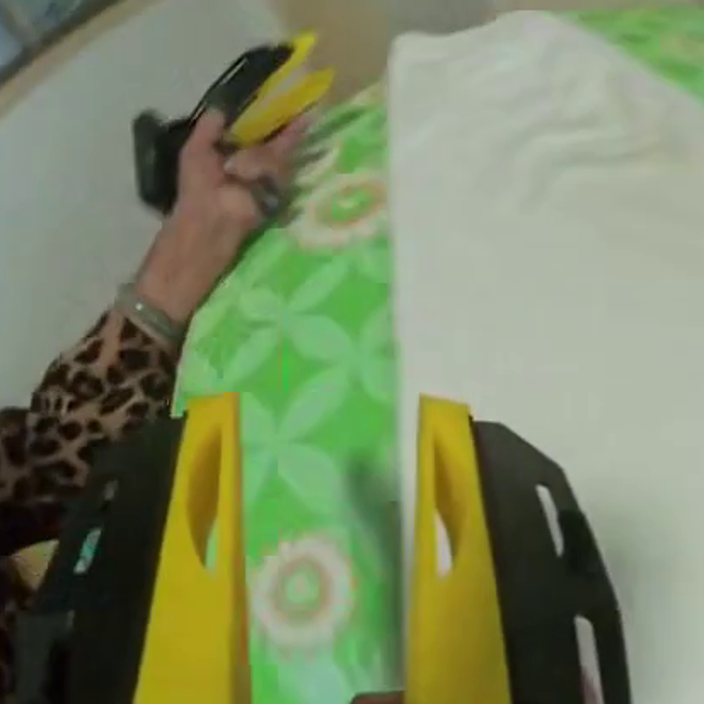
depth to the point at (341,609) - 247 mm
depth to the point at (287,198) - 519 mm
the point at (120,389) observed depth - 414 mm
front-most of the point at (455,387), the point at (41,493) - the point at (455,387)
Euclidean distance the point at (4,508) to the point at (287,198) - 423 mm
distance camera to the point at (161,346) - 434 mm
estimated depth of the point at (4,508) - 343 mm
